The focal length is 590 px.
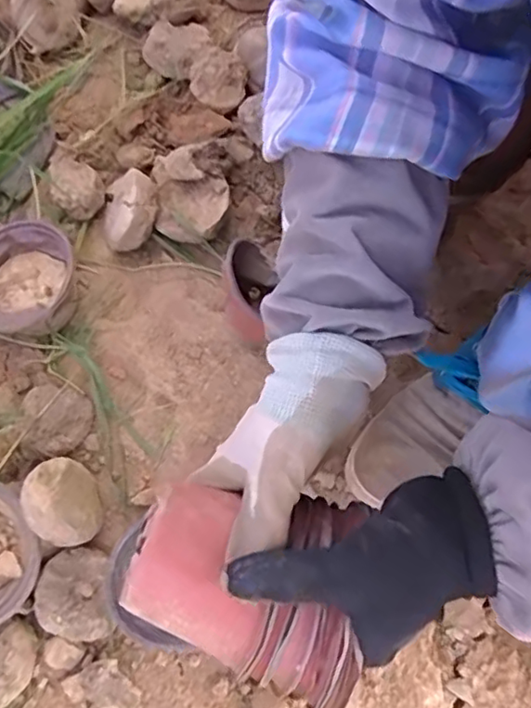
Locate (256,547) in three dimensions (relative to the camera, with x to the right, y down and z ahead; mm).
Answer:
(-5, 97, 297)

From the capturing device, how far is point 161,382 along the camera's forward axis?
1.800ft

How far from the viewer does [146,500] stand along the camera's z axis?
1.685 ft

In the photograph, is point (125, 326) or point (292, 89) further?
point (125, 326)

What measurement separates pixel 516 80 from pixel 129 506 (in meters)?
0.42

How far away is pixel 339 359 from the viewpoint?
12.63 inches

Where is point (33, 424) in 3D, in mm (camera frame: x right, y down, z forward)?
(-201, 61, 503)

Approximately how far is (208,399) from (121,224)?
0.609 feet

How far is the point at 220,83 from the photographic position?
619mm

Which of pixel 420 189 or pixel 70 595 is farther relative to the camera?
pixel 70 595

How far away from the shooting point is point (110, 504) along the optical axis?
20.23 inches

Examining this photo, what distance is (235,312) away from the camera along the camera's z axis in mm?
536

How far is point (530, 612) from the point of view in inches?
10.50

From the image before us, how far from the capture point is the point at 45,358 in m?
0.55

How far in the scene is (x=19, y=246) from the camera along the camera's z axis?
552mm

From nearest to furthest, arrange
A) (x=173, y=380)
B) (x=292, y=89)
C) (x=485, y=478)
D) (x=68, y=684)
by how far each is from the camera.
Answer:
1. (x=485, y=478)
2. (x=292, y=89)
3. (x=68, y=684)
4. (x=173, y=380)

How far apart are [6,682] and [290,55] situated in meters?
0.48

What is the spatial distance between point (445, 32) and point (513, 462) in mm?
223

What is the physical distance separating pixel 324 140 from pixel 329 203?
33 mm

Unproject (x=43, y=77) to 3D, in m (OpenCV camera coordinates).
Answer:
(-0.255, -0.317, 0.666)

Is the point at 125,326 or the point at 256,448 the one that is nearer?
the point at 256,448

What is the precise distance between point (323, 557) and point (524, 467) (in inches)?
3.93

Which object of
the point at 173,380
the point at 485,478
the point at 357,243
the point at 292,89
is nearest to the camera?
the point at 485,478
